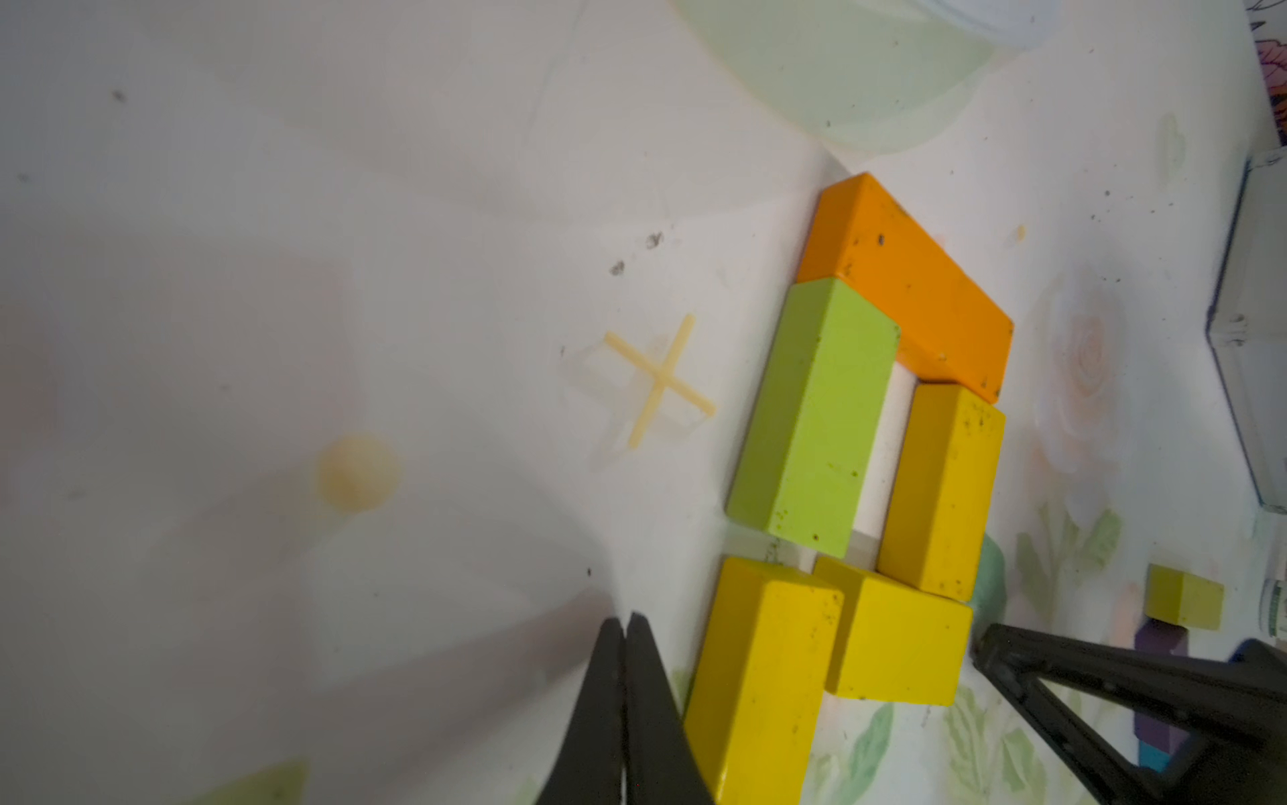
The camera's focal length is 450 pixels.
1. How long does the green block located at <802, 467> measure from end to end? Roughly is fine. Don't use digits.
sixty millimetres
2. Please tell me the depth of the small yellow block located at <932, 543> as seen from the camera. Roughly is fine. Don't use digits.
one hundred thirty-three millimetres
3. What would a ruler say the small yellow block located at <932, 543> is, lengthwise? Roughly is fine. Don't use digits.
fifty-eight millimetres
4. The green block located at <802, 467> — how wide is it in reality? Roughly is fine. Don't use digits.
thirty-two millimetres
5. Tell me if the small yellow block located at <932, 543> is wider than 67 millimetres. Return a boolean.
false
